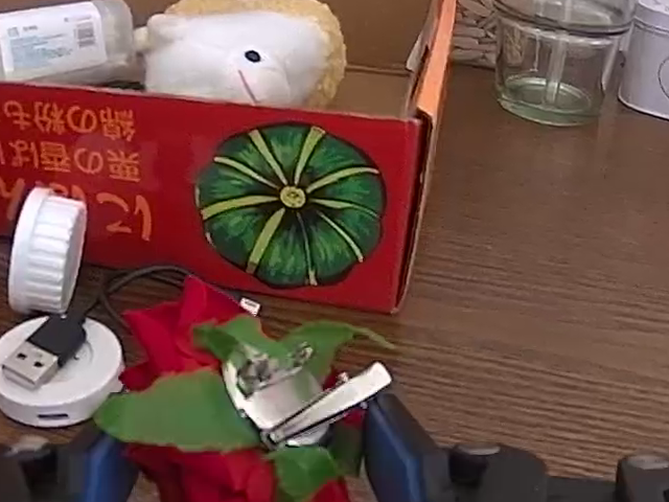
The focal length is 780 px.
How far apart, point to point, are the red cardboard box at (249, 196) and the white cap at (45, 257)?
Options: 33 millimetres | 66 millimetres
66 millimetres
